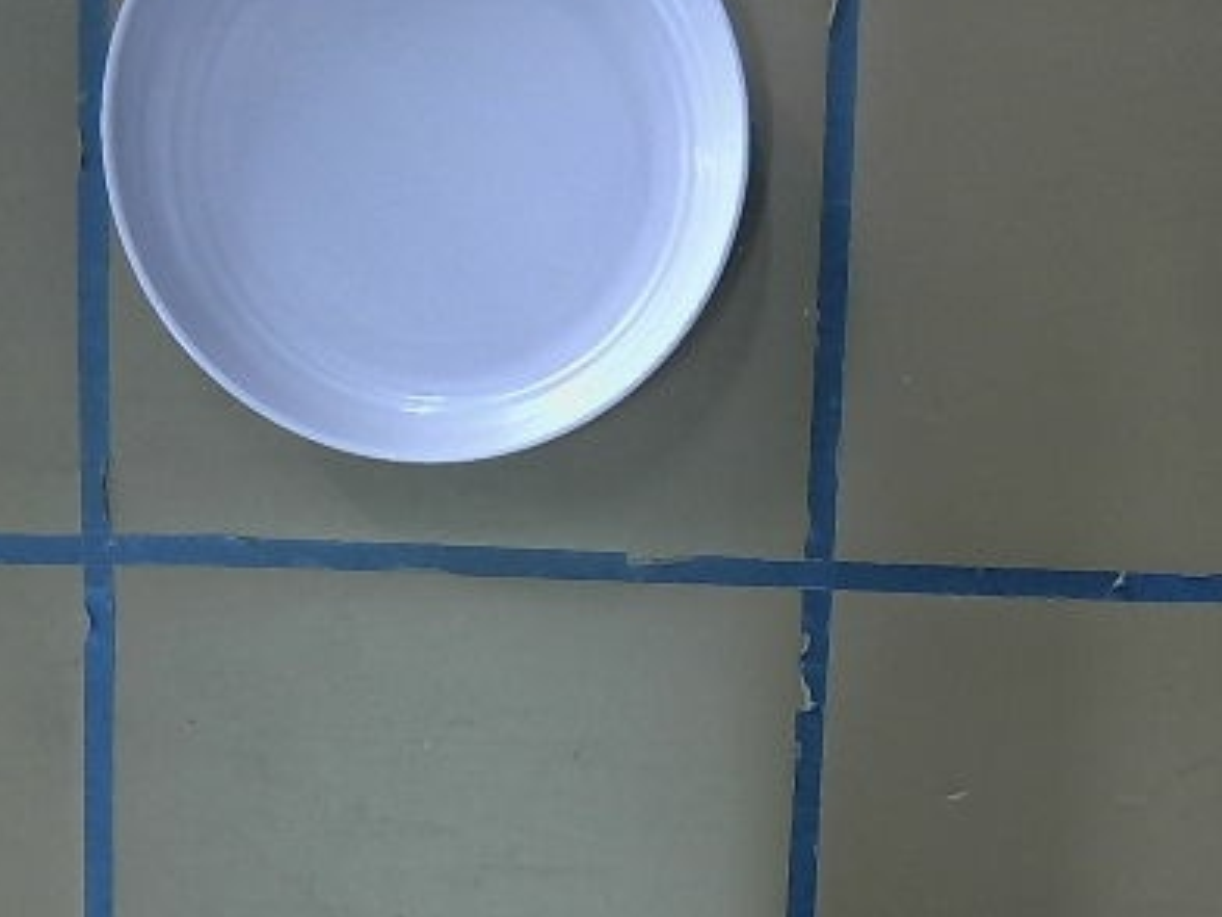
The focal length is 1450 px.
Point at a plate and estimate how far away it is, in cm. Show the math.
Position in the image: (428, 163)
Endpoints: (110, 191), (743, 191)
Size in pixels = 743 - 110 = 633 px
Physical size ~ 19.8 cm
Depth = focal length * physical size / size in pixels = 1450 * 19.8 / 633 = 45.4 cm
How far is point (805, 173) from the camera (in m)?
0.476
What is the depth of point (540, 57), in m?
0.468
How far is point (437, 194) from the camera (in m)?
0.473
